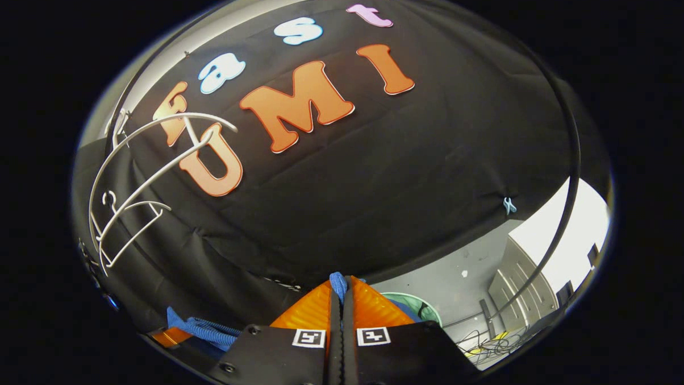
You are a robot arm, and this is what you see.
Question: Camera distance of point (337, 181) (centimeters)? Reply in plain English.
Answer: I'd estimate 75.1 centimetres.

Question: Camera distance of point (476, 172) (centimeters)? Reply in plain English.
Answer: I'd estimate 80.7 centimetres.

Question: Camera distance of point (283, 258) (centimeters)? Reply in plain English.
Answer: I'd estimate 88.9 centimetres.

Question: Camera distance of point (195, 200) (centimeters)? Reply in plain English.
Answer: I'd estimate 68.5 centimetres.

Question: Camera distance of point (276, 270) (centimeters)? Reply in plain English.
Answer: I'd estimate 92.0 centimetres.

Question: Camera distance of point (442, 85) (centimeters)? Reply in plain English.
Answer: I'd estimate 61.3 centimetres.

Question: Quick one: depth of point (261, 159) (centimeters)? Reply in plain English.
Answer: Close to 66.6 centimetres.

Question: Judging from the image, how far is point (276, 270) from point (337, 181) (centimeters)? Reply in plain English.
Answer: Somewhere around 69.1 centimetres.

